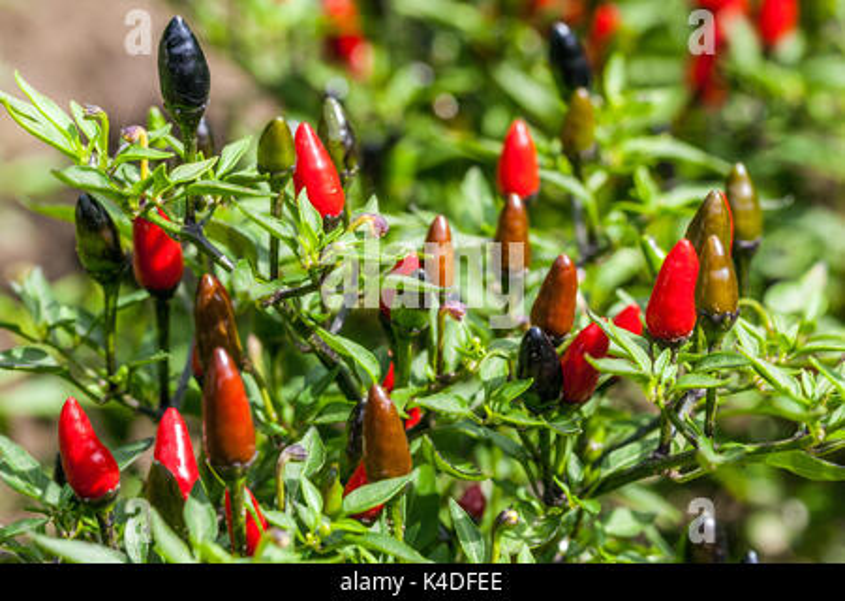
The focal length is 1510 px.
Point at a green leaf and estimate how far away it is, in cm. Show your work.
Location: (79, 551)
Endpoints: (32, 539), (126, 560)
Size in pixels = √((126 − 32)² + (560 − 539)²) = 96 px
Physical size ≈ 1.9 cm
Distance from the camera = focal length × physical size ÷ size in pixels = 1510 × 1.9 ÷ 96 = 29.9 cm
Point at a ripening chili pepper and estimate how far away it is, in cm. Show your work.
Location: (226, 416)
Endpoints: (220, 348), (231, 470)
Size in pixels = √((231 − 220)² + (470 − 348)²) = 122 px
Physical size ≈ 2.4 cm
Distance from the camera = focal length × physical size ÷ size in pixels = 1510 × 2.4 ÷ 122 = 29.7 cm
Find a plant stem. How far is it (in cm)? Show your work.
Location: (164, 348)
Endpoints: (162, 297), (164, 410)
Size in pixels = √((164 − 162)² + (410 − 297)²) = 113 px
Physical size ≈ 2.8 cm
Distance from the camera = focal length × physical size ÷ size in pixels = 1510 × 2.8 ÷ 113 = 37.4 cm
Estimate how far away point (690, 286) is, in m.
0.32
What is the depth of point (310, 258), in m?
0.32
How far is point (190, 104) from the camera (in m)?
0.32
